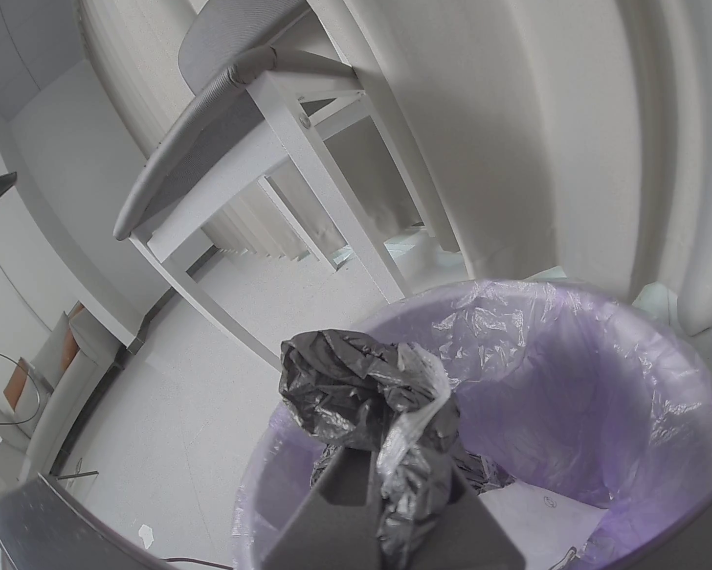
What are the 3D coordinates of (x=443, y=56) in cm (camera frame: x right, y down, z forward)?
(8.4, -23.8, 19.4)

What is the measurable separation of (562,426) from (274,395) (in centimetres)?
55.3

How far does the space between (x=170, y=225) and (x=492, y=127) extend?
418 mm

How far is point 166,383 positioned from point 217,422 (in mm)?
601

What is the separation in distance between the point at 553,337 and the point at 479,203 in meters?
0.238

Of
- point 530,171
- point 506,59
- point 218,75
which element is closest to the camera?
point 218,75

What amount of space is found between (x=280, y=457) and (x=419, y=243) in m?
0.600

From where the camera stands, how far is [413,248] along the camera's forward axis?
0.654m

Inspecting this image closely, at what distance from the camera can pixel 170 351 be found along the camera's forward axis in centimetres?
118.8

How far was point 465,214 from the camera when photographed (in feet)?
1.012

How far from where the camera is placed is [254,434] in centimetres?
48.6

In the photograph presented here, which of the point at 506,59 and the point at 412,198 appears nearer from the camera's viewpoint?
the point at 506,59

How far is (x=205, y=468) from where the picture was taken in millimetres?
475

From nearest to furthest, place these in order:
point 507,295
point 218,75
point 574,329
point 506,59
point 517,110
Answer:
point 574,329, point 507,295, point 218,75, point 506,59, point 517,110

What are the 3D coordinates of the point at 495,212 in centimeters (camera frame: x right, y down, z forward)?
(18.6, -9.8, 29.8)

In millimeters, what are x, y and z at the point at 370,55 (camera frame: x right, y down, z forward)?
(11, -334, 288)

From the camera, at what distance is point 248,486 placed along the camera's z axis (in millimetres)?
121

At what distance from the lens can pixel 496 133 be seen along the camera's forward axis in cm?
23.6

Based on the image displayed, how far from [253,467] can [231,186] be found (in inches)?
9.65

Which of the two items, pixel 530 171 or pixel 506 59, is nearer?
pixel 506 59

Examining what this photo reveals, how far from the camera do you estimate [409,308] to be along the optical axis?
0.164 m

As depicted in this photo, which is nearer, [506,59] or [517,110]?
[506,59]

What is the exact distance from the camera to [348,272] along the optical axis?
0.747m
